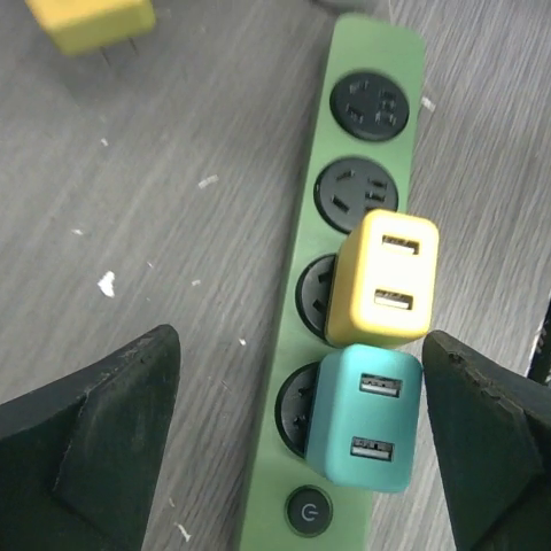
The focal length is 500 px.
(1) How much reach is still needed along the approach axis to get level with the dark green plastic power strip? No need to be exact.
Solution: 15 cm.
(2) From the tips of the fingers, how far is it to the teal boxy USB plug @ (359, 452)? No need to be exact.
Solution: 4 cm.
(3) Tell me how far the end effector's fingertips are from the yellow plug @ (86, 23). No need to be exact.
Solution: 15 cm.
(4) sideways move needed to align with the dark green plastic power strip? No need to be exact.
Solution: Right by 4 cm.
